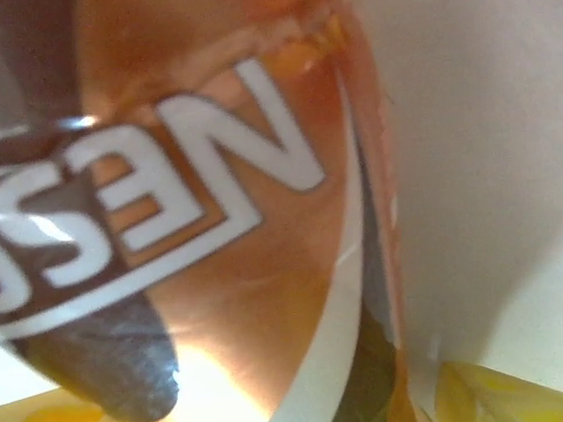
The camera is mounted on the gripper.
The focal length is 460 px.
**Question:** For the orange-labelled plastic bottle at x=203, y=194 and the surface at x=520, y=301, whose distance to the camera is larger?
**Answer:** The surface at x=520, y=301

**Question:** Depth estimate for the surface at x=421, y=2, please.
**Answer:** 7.4 centimetres

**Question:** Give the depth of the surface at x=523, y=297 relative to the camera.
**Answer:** 8.4 centimetres

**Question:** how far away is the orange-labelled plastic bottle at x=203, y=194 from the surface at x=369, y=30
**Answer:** 4.5 centimetres

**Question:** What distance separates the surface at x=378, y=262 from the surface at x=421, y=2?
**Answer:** 4.3 centimetres

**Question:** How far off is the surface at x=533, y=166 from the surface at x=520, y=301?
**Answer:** 2.6 centimetres

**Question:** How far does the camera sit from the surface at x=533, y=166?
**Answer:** 7.7 centimetres

